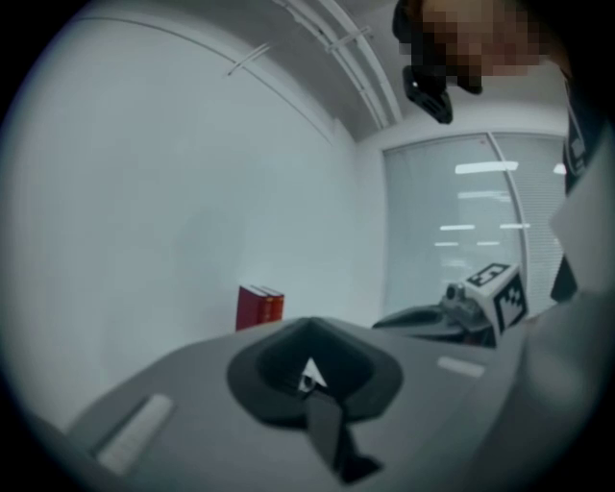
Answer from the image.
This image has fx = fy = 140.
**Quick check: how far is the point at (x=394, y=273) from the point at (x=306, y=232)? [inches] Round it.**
29 in

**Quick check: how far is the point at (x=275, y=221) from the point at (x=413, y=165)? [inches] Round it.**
50 in

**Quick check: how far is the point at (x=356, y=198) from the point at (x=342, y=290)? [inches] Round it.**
33 in

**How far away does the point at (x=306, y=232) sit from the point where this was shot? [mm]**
796 mm

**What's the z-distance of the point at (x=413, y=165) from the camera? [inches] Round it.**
40 in

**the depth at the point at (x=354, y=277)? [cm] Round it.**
117 cm

